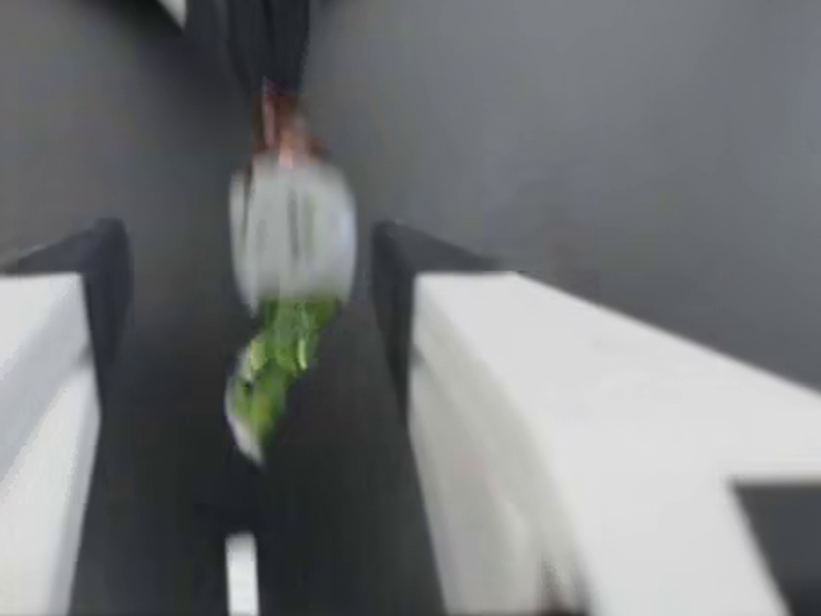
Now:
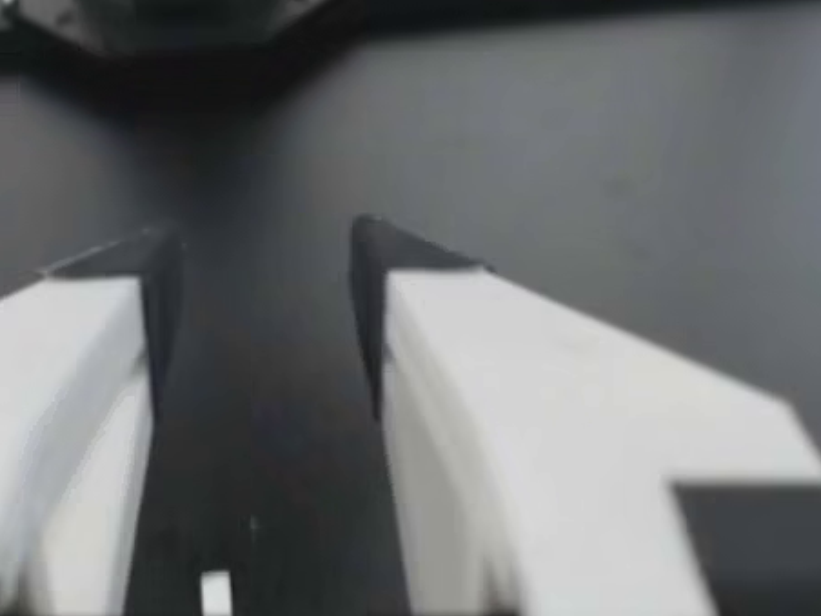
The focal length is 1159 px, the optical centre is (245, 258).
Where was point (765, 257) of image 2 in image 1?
[813, 195]
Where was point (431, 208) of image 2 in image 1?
[468, 124]
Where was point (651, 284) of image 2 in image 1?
[693, 221]
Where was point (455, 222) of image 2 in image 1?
[492, 142]
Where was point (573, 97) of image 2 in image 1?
out of view
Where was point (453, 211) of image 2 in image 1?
[490, 130]
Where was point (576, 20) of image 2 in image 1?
out of view
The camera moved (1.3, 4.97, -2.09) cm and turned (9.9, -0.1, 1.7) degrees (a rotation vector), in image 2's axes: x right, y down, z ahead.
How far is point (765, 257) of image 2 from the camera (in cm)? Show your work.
In image 1: (813, 195)
Lens distortion: small
Without the rotation = (813, 195) rotated by (-9.9, 0.1, -1.7) degrees = (819, 379)
Shift in y = 379 − 257 = 122 px
Pixels from centre = 379 − 258 = 121 px
Depth = (focal length × move down − pixels from centre × move ahead) ÷ shift = (1159 × 4.97 − 121 × (-2.09)) ÷ 122 = (5760.23 − (-252.89)) ÷ 122 = 6013.12 ÷ 122 = 49.3 cm
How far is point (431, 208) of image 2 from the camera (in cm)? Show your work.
In image 1: (468, 124)
Lens distortion: small
Without the rotation = (468, 124) rotated by (-9.9, 0.1, -1.7) degrees = (468, 318)
Shift in y = 318 − 208 = 110 px
Pixels from centre = 318 − 258 = 60 px
Depth = (focal length × move down − pixels from centre × move ahead) ÷ shift = (1159 × 4.97 − 60 × (-2.09)) ÷ 110 = (5760.23 − (-125.4)) ÷ 110 = 5885.63 ÷ 110 = 53.5 cm
